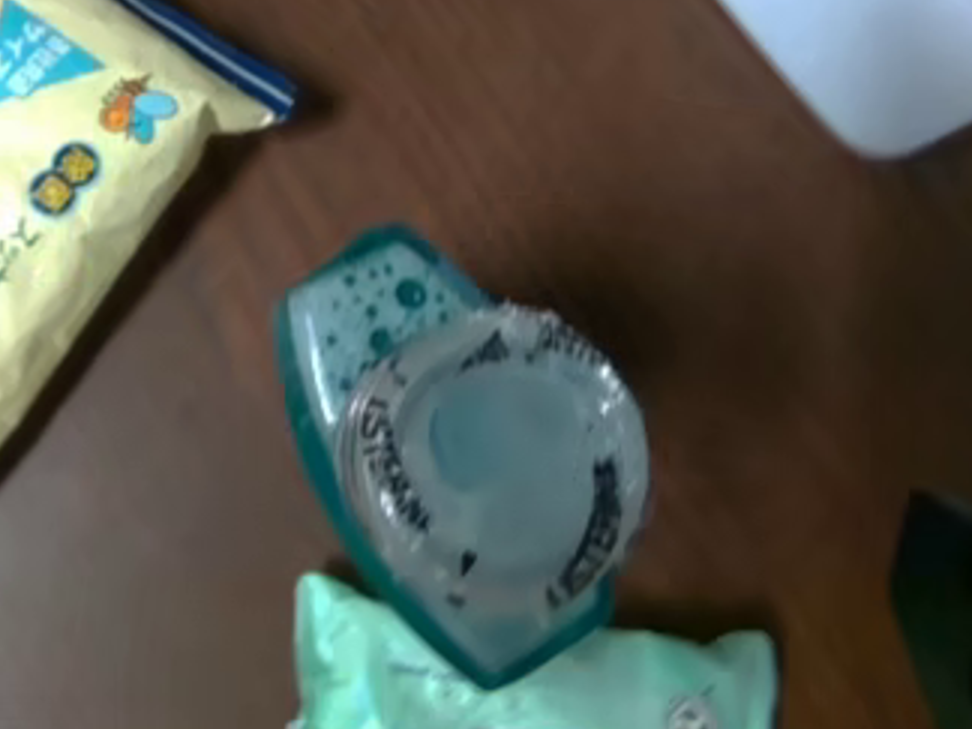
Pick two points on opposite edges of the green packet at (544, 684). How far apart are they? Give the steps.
Real size ~ 12.1 cm
Endpoints: (301, 684), (775, 684)
Apparent size = 775 - 301 = 474 px
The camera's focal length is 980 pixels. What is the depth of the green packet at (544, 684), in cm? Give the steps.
Distance = focal length * real size / apparent size = 980 * 12.1 / 474 = 25.0 cm
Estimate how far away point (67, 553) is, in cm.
25.8
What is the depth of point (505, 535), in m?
0.098
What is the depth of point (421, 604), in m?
0.102
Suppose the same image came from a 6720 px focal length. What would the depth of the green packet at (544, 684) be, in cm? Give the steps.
Distance = focal length * real size / apparent size = 6720 * 12.1 / 474 = 171.5 cm
